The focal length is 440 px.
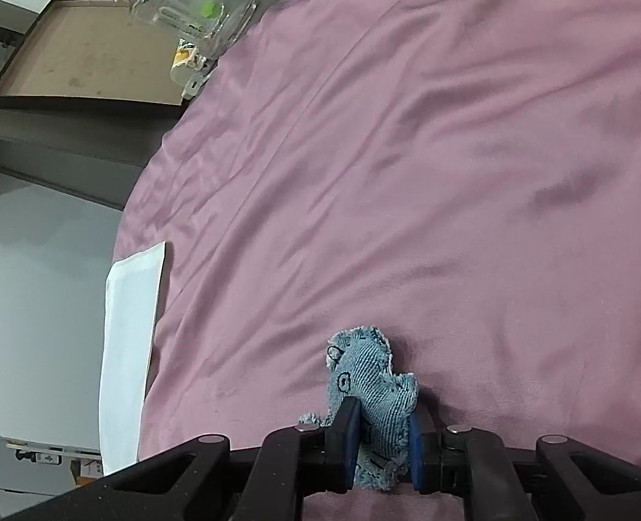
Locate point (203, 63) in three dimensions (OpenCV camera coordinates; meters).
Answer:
(-0.194, -0.315, 0.646)

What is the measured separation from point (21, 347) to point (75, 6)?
104.3 cm

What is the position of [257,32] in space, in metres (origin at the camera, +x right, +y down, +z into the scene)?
(-0.065, -0.214, 0.376)

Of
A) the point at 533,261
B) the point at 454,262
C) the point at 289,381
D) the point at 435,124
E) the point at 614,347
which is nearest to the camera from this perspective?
the point at 614,347

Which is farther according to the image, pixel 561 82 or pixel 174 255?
pixel 174 255

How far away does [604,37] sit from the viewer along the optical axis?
0.125 m

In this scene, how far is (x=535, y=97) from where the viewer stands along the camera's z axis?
0.144 metres

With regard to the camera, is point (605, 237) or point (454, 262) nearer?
point (605, 237)

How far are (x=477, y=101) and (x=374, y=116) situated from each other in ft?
0.185

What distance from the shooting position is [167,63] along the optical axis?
743mm

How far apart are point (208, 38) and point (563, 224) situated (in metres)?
0.617

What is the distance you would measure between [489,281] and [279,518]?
109 millimetres

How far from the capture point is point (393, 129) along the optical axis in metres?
0.193

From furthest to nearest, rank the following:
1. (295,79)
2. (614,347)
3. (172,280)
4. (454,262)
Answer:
(172,280), (295,79), (454,262), (614,347)

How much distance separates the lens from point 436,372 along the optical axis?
14.5cm

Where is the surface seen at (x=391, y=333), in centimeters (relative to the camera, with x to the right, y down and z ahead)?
(2.7, 2.8, 16.5)

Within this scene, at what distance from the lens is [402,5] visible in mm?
205

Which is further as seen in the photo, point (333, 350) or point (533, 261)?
point (333, 350)

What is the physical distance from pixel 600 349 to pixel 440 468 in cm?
5.8

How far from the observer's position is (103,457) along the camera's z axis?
1.691ft

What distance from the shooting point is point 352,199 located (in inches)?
8.01

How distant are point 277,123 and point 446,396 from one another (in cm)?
21.8

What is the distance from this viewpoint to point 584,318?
0.110 meters
